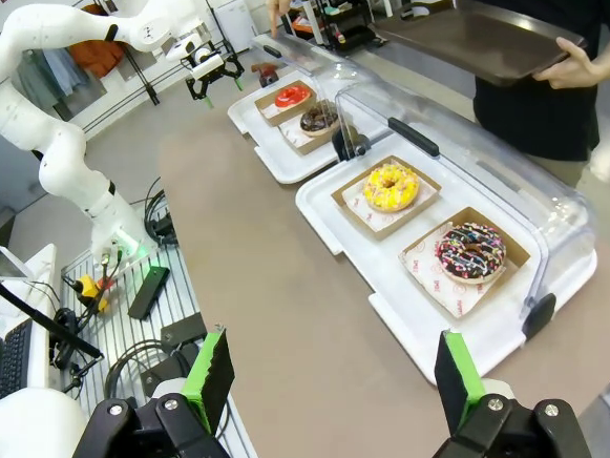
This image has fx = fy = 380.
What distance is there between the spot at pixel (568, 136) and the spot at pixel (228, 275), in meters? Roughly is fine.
0.74 meters
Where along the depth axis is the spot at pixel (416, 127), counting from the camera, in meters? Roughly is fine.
0.45 meters
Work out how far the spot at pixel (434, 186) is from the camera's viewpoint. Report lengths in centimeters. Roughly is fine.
60 centimeters
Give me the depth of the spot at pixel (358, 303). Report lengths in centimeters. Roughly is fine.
54 centimeters
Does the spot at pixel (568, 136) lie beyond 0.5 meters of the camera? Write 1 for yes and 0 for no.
1
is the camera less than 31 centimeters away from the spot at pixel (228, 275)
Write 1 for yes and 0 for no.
0
